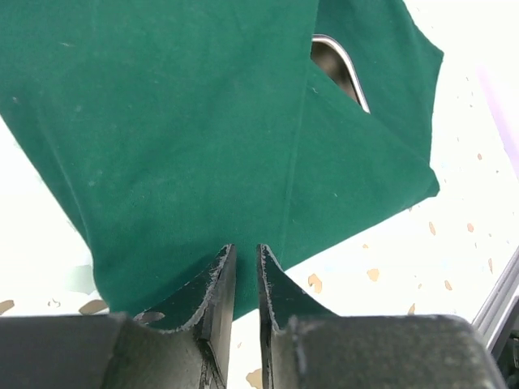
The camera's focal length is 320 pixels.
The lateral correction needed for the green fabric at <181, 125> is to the left.
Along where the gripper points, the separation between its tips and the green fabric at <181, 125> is 2.3 in.
